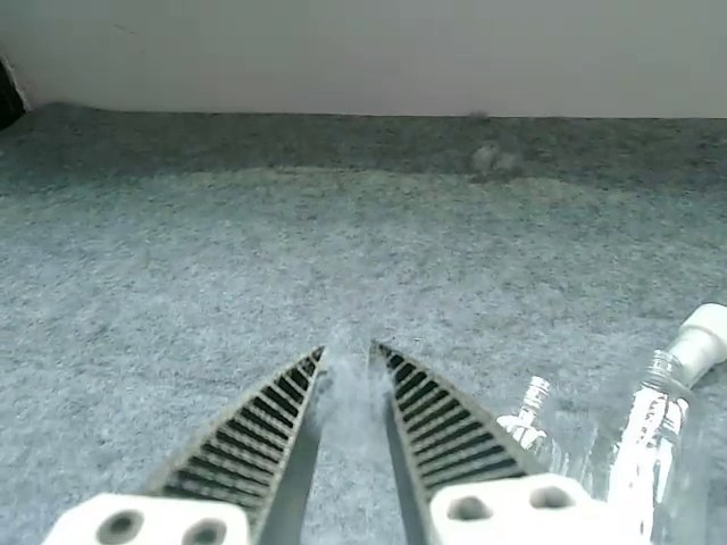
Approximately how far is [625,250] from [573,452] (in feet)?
0.477

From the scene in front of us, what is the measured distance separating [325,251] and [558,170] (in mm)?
178

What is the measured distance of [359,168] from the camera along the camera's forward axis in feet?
1.287

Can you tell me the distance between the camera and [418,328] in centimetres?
26.9

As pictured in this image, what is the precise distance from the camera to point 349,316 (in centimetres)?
28.0

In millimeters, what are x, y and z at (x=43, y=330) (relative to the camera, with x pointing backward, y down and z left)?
(-293, 34, 182)

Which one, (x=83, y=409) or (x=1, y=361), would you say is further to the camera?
(x=1, y=361)

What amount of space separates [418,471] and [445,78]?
393mm

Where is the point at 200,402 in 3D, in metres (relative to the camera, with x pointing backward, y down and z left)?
(-0.248, 0.063, 0.078)

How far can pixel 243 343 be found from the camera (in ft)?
0.895

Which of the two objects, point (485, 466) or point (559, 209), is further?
point (559, 209)

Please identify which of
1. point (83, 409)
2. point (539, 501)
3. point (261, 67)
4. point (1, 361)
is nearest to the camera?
point (539, 501)

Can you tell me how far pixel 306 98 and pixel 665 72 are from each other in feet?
0.953

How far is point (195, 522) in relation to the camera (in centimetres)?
7.1

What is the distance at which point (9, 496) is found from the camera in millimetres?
220

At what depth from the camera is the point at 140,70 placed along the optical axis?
48.4 cm

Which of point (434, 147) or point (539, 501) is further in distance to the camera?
point (434, 147)

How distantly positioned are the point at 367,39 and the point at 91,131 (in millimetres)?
272

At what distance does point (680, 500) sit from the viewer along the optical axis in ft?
0.634

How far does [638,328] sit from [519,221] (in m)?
0.101

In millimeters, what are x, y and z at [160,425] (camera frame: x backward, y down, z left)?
(-240, 72, 95)

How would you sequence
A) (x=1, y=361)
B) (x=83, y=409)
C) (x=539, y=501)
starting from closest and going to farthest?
(x=539, y=501)
(x=83, y=409)
(x=1, y=361)

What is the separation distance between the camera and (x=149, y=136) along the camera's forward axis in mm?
463
